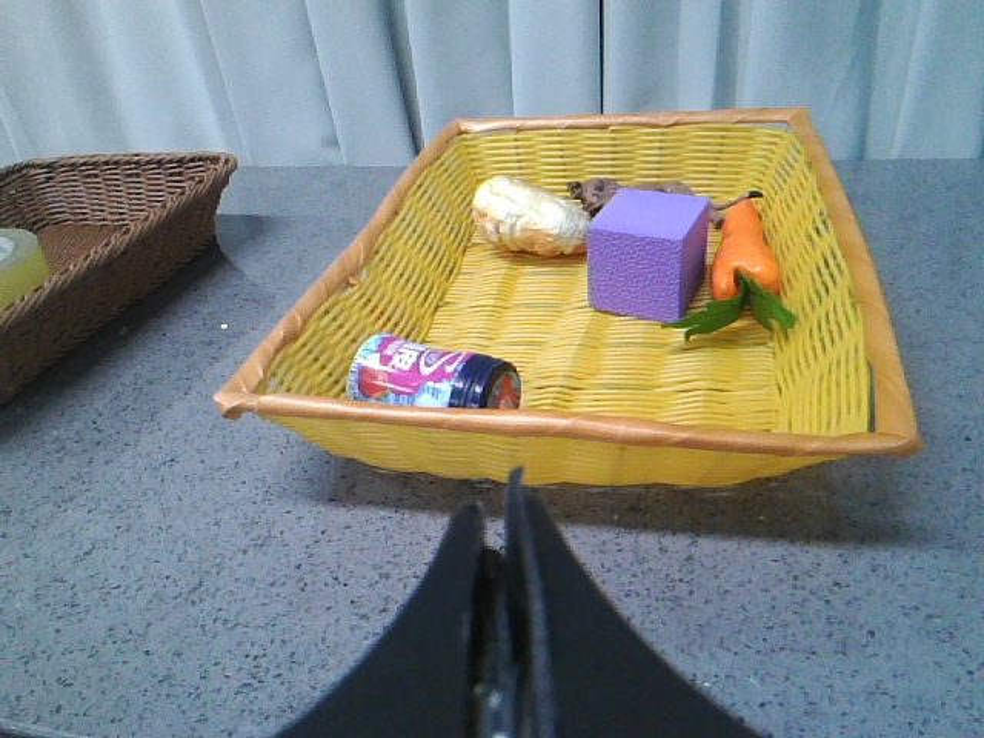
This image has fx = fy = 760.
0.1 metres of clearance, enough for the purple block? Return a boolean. True
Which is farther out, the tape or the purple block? The tape
